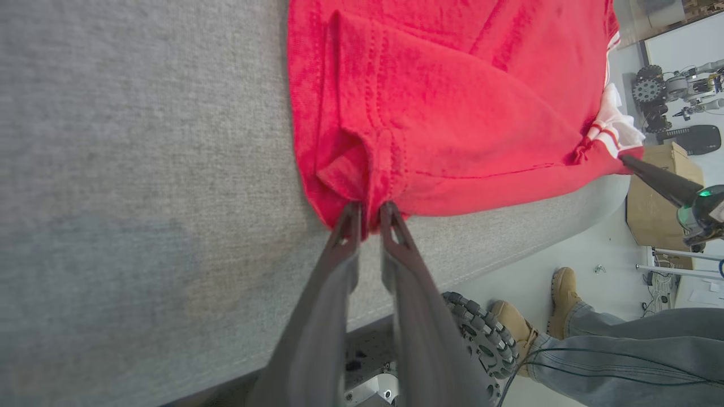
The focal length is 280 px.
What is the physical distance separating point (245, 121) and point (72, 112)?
0.044 m

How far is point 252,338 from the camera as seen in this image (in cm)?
10.5

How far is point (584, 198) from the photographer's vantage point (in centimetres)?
30.9

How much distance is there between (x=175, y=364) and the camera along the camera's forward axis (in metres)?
0.091

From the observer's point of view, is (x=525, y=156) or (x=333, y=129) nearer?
(x=333, y=129)

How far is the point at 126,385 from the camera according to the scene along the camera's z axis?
83 millimetres

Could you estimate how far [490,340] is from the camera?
445 millimetres

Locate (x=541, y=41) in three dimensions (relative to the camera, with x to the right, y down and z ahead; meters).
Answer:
(0.130, -0.110, 0.195)

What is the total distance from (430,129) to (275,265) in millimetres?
94

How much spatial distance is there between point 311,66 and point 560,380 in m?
0.918

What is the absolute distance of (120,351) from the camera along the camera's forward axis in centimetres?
8.0

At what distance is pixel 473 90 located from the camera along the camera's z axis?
14.7 centimetres

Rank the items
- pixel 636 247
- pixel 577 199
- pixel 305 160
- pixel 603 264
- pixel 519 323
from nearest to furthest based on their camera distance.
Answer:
1. pixel 305 160
2. pixel 577 199
3. pixel 519 323
4. pixel 603 264
5. pixel 636 247

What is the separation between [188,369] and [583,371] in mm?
879

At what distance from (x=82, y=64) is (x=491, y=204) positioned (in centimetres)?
19.1

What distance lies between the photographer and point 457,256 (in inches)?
6.93

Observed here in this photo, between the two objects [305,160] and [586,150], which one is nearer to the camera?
[305,160]

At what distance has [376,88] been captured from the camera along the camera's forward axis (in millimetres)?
118

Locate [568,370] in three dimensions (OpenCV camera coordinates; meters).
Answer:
(0.509, 0.440, 0.652)

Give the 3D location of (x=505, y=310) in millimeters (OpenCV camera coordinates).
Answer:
(368, 301, 697)

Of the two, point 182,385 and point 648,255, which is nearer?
point 182,385

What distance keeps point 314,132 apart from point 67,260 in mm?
83

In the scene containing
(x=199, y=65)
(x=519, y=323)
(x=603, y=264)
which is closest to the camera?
(x=199, y=65)
